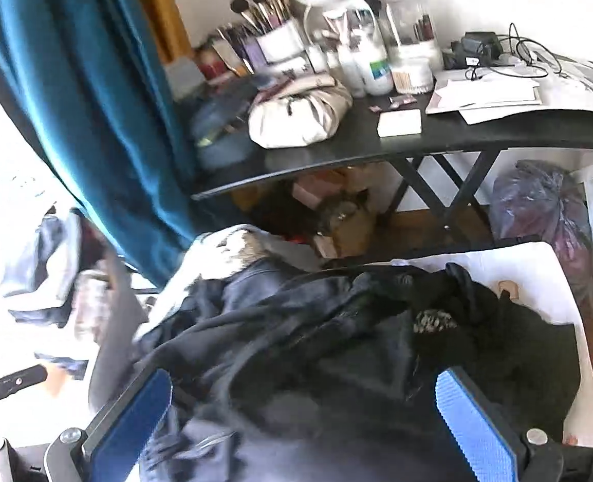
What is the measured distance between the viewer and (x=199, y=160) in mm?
735

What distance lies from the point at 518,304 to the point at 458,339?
181mm

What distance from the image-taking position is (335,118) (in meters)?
0.634

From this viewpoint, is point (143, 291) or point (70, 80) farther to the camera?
point (143, 291)

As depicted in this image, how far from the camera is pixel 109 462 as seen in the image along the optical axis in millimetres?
57

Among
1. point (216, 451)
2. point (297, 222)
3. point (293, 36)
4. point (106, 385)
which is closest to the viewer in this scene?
point (216, 451)

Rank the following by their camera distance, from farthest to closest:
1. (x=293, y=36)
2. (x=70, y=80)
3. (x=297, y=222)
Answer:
(x=297, y=222)
(x=293, y=36)
(x=70, y=80)

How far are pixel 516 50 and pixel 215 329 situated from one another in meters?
1.064

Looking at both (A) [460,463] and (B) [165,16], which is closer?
(A) [460,463]

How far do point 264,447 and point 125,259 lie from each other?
58.5 cm

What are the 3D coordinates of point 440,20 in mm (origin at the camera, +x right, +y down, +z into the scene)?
(426, -687, 721)

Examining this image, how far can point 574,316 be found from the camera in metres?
0.400

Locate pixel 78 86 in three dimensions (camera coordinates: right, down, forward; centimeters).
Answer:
(-43.3, -32.3, 47.1)

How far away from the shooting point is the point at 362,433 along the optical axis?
0.279 meters

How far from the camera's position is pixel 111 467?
58mm

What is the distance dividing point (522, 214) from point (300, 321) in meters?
0.858

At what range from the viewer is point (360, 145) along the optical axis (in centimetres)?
59.7

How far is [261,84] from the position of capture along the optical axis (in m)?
0.772

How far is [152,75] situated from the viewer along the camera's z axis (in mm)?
576

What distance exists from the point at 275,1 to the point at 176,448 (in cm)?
101.9

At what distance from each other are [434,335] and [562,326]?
276 millimetres

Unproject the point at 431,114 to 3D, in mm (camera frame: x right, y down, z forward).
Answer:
(283, -275, 595)
